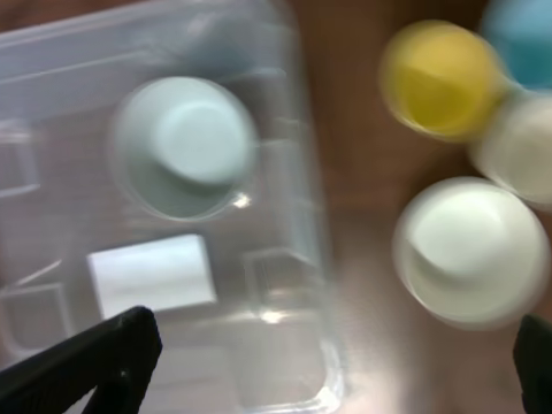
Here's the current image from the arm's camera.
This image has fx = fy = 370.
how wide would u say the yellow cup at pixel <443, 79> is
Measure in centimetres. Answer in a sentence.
The real width of the yellow cup at pixel <443, 79> is roughly 7.7 centimetres.

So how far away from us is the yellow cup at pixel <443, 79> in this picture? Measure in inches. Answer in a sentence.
The yellow cup at pixel <443, 79> has a depth from the camera of 11.0 inches.

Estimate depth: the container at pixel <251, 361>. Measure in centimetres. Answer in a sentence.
From where the picture was taken, the container at pixel <251, 361> is about 38.6 centimetres away.

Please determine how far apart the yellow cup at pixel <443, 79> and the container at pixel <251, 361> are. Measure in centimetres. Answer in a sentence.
A straight line from the yellow cup at pixel <443, 79> to the container at pixel <251, 361> would be 32.4 centimetres long.

